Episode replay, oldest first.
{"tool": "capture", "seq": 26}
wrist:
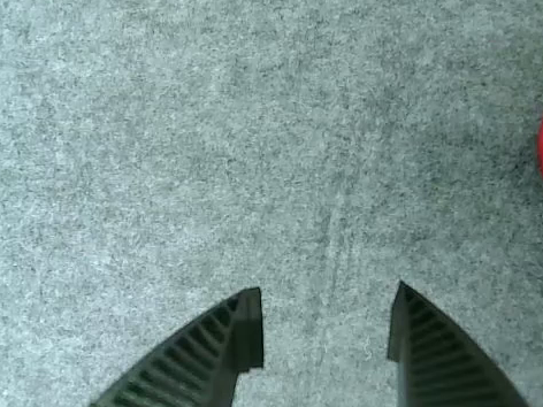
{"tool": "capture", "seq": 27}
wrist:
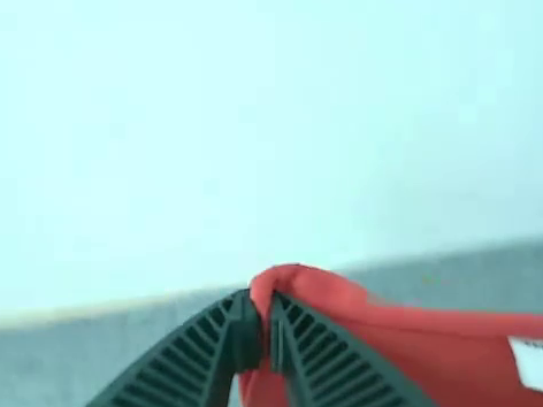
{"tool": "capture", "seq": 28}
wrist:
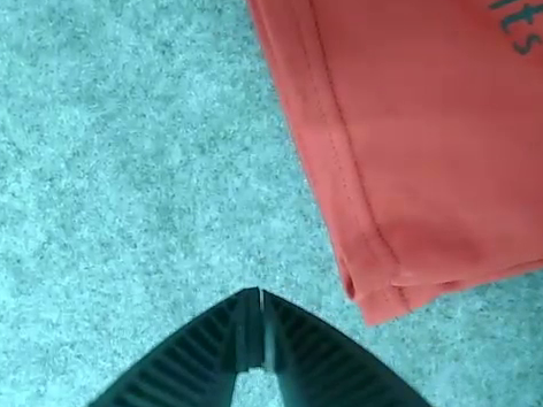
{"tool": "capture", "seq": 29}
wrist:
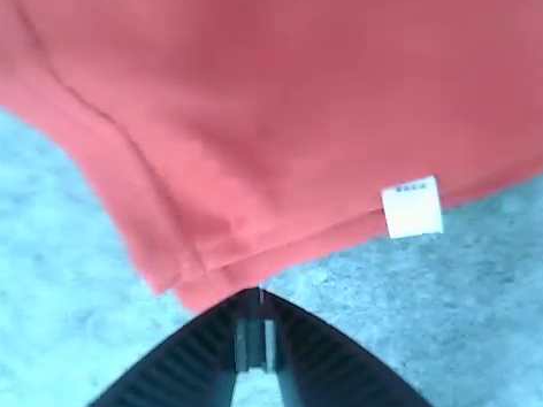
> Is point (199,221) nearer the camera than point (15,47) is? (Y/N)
N.
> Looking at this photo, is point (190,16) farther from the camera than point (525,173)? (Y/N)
N.
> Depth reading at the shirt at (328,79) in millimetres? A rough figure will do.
140
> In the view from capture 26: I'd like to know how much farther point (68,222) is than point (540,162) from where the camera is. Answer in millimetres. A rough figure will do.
41
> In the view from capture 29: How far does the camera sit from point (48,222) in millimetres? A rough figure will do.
161
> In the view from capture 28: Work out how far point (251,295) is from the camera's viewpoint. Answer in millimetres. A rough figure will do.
126
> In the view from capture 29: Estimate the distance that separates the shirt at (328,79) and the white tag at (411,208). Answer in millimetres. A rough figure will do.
48
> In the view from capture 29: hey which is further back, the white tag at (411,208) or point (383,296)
point (383,296)
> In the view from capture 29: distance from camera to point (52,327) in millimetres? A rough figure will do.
183
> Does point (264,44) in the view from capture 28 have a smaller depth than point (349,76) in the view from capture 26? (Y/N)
Y.
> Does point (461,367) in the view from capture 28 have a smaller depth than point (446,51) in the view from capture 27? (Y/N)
Y.
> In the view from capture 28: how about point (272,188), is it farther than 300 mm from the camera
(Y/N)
N.
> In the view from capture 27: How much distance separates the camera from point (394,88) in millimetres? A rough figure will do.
465
